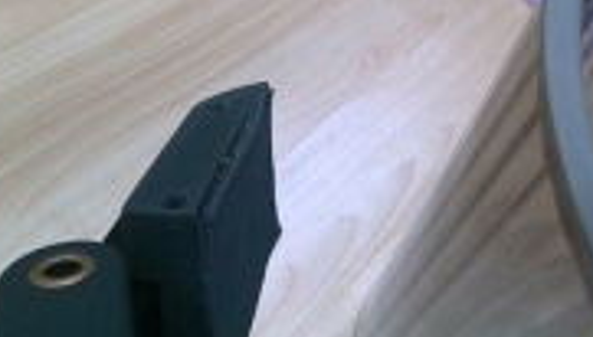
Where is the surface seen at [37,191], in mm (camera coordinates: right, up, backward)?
(-125, -10, -367)

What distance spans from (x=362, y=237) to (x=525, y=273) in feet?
0.780

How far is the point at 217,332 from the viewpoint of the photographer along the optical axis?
8.1 centimetres

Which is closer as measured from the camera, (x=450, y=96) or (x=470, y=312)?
(x=470, y=312)

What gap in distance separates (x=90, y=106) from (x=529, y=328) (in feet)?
0.977

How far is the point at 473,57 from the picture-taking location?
0.441 metres

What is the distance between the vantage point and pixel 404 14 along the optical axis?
449 mm

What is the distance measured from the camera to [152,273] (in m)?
0.077

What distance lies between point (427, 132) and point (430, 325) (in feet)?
0.718

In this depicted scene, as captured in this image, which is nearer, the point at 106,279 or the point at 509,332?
the point at 106,279

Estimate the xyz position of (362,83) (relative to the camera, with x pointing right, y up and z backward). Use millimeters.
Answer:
(40, 51, -421)

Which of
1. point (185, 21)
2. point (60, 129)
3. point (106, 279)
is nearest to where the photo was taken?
point (106, 279)

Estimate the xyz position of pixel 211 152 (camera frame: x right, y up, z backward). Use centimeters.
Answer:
(-1.0, 0.2, -8.7)

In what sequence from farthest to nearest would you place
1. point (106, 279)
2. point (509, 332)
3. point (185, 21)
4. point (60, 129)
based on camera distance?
point (185, 21) → point (60, 129) → point (509, 332) → point (106, 279)

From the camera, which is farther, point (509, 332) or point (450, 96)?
point (450, 96)

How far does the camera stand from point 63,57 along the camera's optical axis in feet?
1.317

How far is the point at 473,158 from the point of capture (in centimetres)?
17.3

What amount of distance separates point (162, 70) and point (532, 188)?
303mm

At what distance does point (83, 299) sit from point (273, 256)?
303 millimetres

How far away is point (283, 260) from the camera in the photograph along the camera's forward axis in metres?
0.369

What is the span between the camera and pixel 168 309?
0.256 feet

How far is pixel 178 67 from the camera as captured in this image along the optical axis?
1.340 feet

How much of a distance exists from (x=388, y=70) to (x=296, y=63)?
2.21 inches
